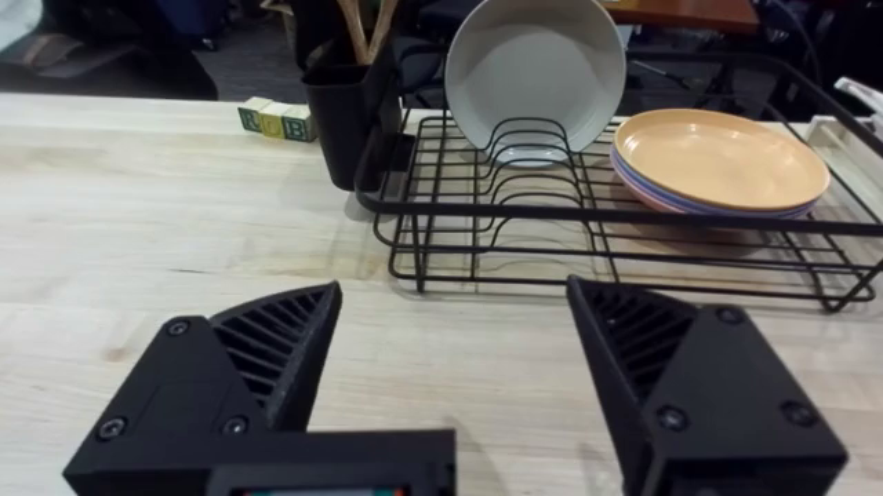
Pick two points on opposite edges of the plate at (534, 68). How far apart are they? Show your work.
Real size: about 17.7 cm
Opposite edges: (446, 83), (624, 83)
Apparent size = 624 - 446 = 178 px
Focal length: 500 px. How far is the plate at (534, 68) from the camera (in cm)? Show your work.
Depth = focal length * real size / apparent size = 500 * 17.7 / 178 = 49.7 cm
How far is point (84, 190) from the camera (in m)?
0.503
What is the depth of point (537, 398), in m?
0.326
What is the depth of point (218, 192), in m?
0.502
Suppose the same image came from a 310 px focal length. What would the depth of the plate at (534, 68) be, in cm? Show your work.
Depth = focal length * real size / apparent size = 310 * 17.7 / 178 = 30.8 cm
